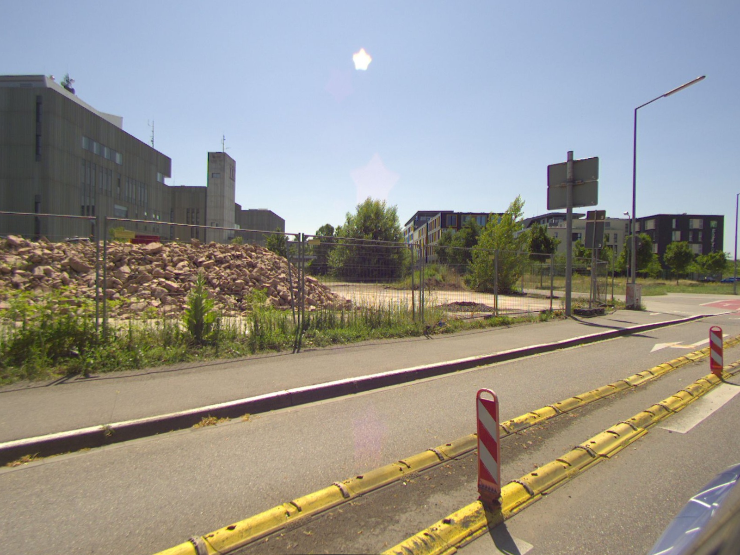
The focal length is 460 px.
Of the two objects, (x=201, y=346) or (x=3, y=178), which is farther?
(x=3, y=178)

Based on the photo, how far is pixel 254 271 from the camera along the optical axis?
15502mm

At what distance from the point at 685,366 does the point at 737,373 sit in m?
0.66

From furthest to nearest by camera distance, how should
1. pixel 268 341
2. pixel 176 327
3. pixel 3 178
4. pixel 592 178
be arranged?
pixel 3 178 > pixel 592 178 > pixel 268 341 > pixel 176 327

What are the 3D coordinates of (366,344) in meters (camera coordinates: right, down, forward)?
(-0.07, 1.20, 8.55)

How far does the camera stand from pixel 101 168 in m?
69.2

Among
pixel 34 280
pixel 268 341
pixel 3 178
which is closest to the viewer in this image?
pixel 268 341

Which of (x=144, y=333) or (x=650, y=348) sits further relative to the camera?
(x=650, y=348)

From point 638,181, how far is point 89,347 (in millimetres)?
21207

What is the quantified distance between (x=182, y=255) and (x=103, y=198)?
219 feet

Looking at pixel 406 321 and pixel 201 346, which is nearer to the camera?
pixel 201 346

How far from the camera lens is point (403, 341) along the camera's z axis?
919 cm

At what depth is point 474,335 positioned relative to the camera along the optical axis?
10.6m

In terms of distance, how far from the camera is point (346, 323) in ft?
31.1

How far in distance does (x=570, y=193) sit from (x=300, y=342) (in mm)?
11088

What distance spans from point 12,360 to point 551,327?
11413 mm

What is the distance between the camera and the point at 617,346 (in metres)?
10.2

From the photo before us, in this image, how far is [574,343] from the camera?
10497mm

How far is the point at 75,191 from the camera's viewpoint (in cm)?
6295

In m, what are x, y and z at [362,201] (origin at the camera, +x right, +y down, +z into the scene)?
(-0.87, -8.02, 50.69)

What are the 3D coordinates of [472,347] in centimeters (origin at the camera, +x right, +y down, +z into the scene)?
(192, 128, 887)

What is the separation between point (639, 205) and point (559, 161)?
6818mm

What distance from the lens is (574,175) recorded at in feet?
49.7
